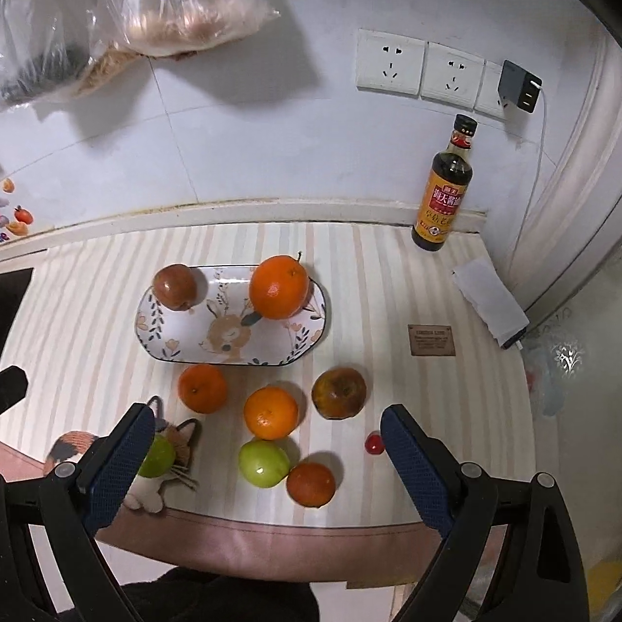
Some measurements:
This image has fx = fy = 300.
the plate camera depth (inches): 17
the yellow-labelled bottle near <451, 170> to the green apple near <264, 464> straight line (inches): 17
